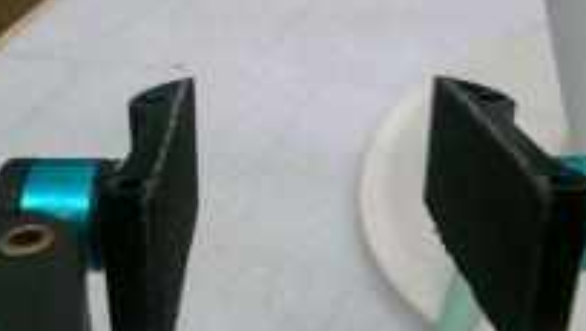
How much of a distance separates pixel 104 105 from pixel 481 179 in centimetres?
44.4

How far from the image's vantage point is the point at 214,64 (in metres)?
0.472

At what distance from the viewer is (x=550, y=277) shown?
0.077m

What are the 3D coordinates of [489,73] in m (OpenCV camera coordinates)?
(0.100, -0.048, 0.324)

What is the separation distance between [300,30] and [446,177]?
14.66 inches

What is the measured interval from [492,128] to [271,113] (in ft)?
1.029

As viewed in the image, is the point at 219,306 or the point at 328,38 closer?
the point at 219,306

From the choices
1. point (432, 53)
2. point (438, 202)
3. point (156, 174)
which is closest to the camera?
point (156, 174)

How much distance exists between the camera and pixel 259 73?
43.7 centimetres

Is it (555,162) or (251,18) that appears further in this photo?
(251,18)

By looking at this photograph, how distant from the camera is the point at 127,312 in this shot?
2.97 inches

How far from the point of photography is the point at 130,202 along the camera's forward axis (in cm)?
7.0

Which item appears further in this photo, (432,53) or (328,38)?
(328,38)

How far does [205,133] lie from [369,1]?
15.5 centimetres

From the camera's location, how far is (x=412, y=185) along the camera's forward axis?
0.963 feet

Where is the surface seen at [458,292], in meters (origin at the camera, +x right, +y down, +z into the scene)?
(0.060, 0.046, 0.240)

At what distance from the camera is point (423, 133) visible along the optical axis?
1.030 ft

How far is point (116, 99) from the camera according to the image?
0.492 m

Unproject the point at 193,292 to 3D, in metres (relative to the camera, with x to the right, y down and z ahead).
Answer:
(-0.049, 0.062, 0.313)

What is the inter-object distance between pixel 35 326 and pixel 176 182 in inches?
1.30

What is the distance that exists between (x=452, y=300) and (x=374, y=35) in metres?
0.222

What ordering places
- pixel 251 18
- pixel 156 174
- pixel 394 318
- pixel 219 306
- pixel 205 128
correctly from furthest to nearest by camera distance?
1. pixel 251 18
2. pixel 205 128
3. pixel 219 306
4. pixel 394 318
5. pixel 156 174

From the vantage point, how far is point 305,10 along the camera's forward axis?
478 millimetres
